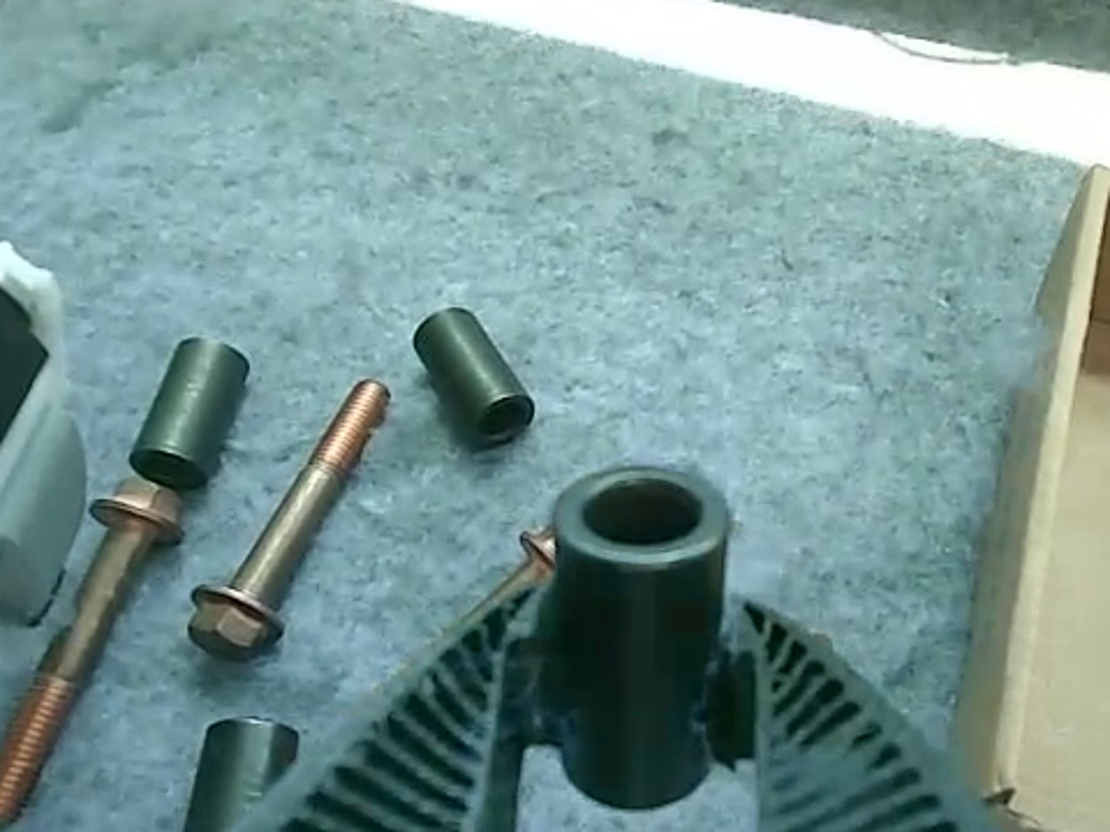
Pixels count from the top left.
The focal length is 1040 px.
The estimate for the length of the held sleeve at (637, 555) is 39 mm.
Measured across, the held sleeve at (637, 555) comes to 20 mm.
